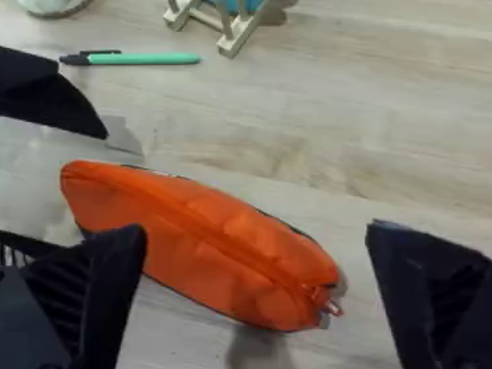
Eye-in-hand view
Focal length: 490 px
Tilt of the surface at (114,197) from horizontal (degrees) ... 58 deg
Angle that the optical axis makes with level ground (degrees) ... 68 deg
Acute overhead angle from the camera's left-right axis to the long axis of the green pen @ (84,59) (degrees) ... 4 deg
